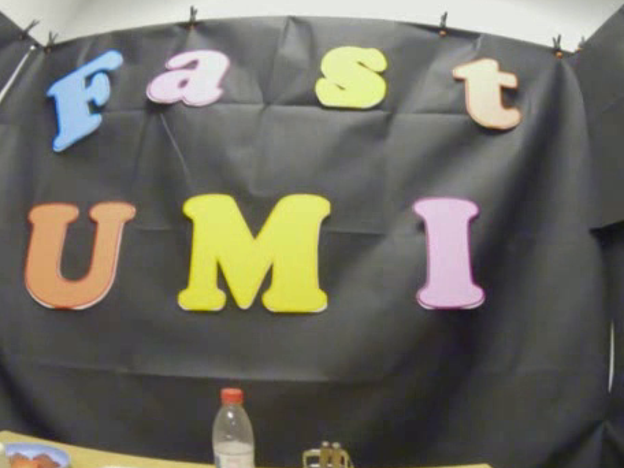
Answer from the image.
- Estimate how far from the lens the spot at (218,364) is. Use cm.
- Roughly 97.0 centimeters from the viewpoint.
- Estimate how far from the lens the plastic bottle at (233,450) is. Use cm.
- 56.8 centimeters or so.
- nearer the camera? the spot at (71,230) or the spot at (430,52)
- The spot at (71,230) is closest.
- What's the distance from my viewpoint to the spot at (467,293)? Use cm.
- The camera is 100.1 centimeters from the spot at (467,293).
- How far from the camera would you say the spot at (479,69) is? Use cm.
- 119.3 centimeters or so.
